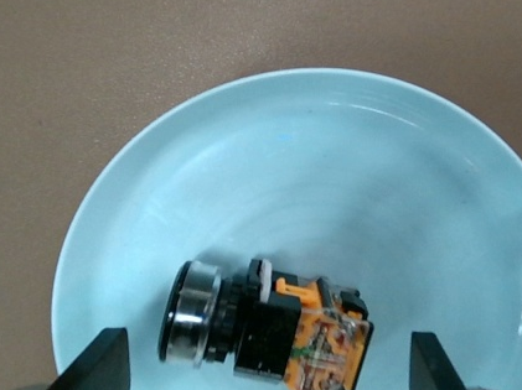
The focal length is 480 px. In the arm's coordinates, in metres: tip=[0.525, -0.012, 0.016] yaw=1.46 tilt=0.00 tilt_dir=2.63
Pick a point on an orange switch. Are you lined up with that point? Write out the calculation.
Orange switch: pixel (265, 336)
Where the gripper would land: (273, 343)
Offset right in the picture ≈ -0.003 m
Offset up in the picture ≈ 0.006 m
Picture right, in the arm's axes = (cos(yaw), sin(yaw)) = (cos(1.46), sin(1.46)) = (0.111, 0.994)
Picture up, in the arm's axes = (-sin(yaw), cos(yaw)) = (-0.994, 0.111)
Move = offset right × picture right + offset up × picture up = -0.003 × (0.111, 0.994) + 0.006 × (-0.994, 0.111) = (-0.006, -0.002) m
Goal = tip + move = (0.525, -0.012) + (-0.006, -0.002) = (0.519, -0.014) m
Length of the move = √((-0.006)² + (-0.002)²) = 0.006 m
Lined up (within 0.02 m)? 0.006 < 0.02, so yes
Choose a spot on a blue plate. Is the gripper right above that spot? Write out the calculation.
Blue plate: pixel (403, 169)
Where the gripper would land: (273, 343)
Offset right in the picture ≈ 0.048 m
Offset up in the picture ≈ 0.058 m
Picture right, in the arm's axes = (cos(yaw), sin(yaw)) = (cos(1.46), sin(1.46)) = (0.111, 0.994)
Picture up, in the arm's axes = (-sin(yaw), cos(yaw)) = (-0.994, 0.111)
Move = offset right × picture right + offset up × picture up = 0.048 × (0.111, 0.994) + 0.058 × (-0.994, 0.111) = (-0.052, 0.054) m
Goal = tip + move = (0.525, -0.012) + (-0.052, 0.054) = (0.473, 0.042) m
Length of the move = √((-0.052)² + 0.054²) = 0.075 m
Lined up (within 0.02 m)? 0.075 ≥ 0.02, so no
